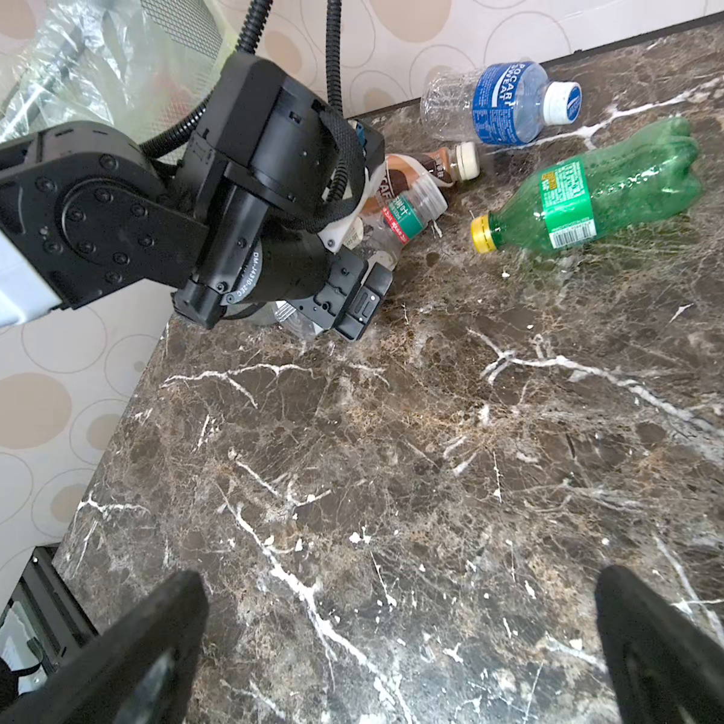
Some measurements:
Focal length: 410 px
1. Is the green bottle at [604, 181]'s center x pixel coordinate less than the brown bottle at [438, 163]'s?
no
2. In the camera image, which one lacks the other on its left side: the brown bottle at [438, 163] or the green bottle at [604, 181]?
the brown bottle
3. Suppose the blue-labelled bottle at [505, 103] gets nudged to the right in the picture; would it end up more centred?
no
